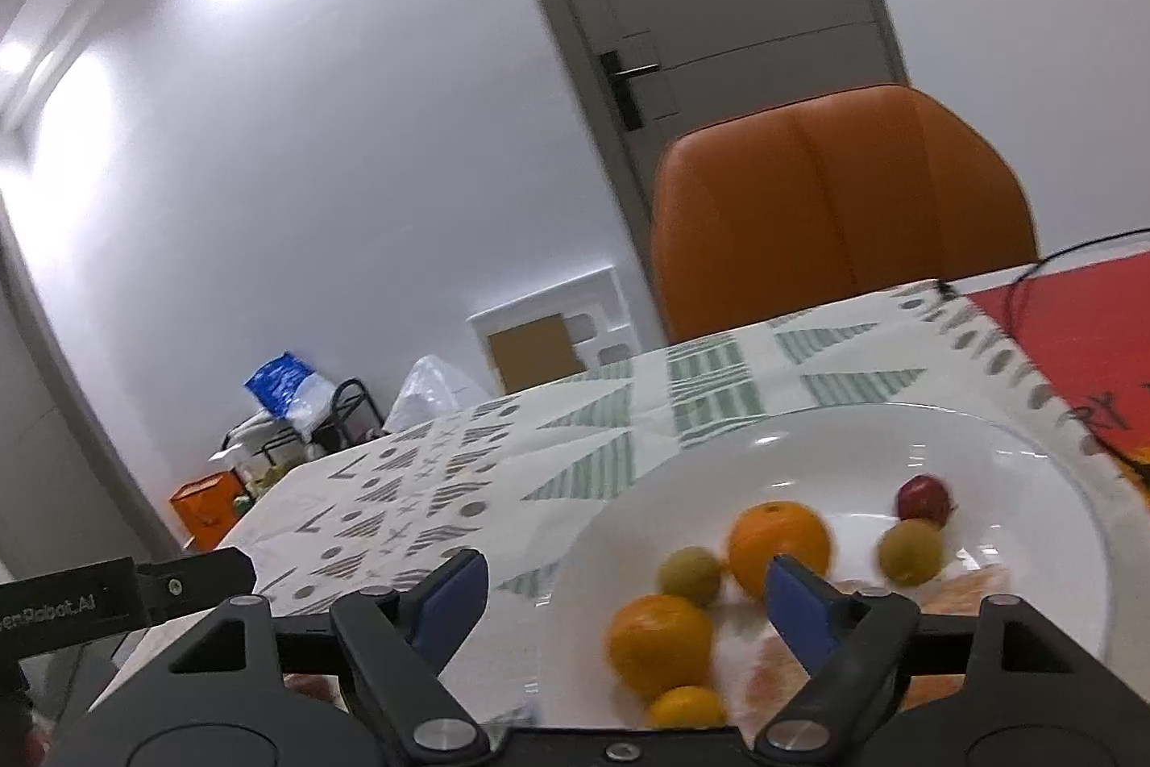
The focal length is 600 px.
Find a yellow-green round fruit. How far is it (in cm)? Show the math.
Position in the image: (688, 574)
Endpoints: (662, 563), (720, 585)
Size in pixels = sqrt((720 - 662)^2 + (585 - 563)^2) = 62 px
Actual size: about 2.5 cm
Distance from the camera = focal length * actual size / size in pixels = 600 * 2.5 / 62 = 24.2 cm
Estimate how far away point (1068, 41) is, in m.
0.625
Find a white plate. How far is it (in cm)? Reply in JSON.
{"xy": [1024, 516], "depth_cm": 18.3}
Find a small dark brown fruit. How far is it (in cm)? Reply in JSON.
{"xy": [921, 498], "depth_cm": 21.0}
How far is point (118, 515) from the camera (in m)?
1.991
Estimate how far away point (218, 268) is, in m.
1.725
